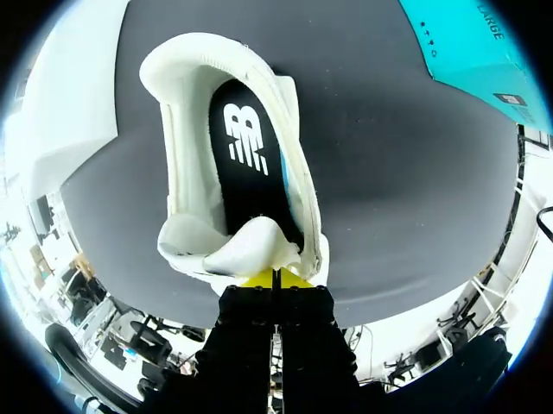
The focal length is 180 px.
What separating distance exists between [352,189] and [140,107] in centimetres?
26.7

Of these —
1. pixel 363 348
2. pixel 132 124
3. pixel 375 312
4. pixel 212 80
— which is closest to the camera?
pixel 212 80

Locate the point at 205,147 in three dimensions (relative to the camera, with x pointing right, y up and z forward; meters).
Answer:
(-0.056, 0.044, 0.131)

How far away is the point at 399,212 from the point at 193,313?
0.386m

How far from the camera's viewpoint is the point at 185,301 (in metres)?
0.273

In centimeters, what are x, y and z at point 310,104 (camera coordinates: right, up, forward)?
(3.1, 9.1, 15.1)

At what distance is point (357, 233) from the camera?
195mm

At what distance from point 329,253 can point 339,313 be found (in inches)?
5.43

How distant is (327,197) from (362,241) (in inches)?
2.90

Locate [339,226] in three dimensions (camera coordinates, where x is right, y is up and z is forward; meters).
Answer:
(0.069, -0.026, 0.193)

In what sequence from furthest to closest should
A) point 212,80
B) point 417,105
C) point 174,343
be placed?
point 174,343
point 417,105
point 212,80

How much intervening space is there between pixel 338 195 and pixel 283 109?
0.123m

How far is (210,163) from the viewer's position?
0.457 ft

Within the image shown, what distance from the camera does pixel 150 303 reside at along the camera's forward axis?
30.3 cm

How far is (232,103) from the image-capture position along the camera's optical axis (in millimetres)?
120

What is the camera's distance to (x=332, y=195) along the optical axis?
0.594ft

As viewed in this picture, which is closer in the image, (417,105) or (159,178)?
(417,105)

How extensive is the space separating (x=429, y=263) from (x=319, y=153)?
0.255 metres

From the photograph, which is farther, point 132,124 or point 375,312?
point 375,312

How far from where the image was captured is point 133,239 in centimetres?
23.0

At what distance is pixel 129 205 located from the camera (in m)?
0.207

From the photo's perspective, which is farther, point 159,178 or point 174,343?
point 174,343

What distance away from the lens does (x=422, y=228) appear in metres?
0.187
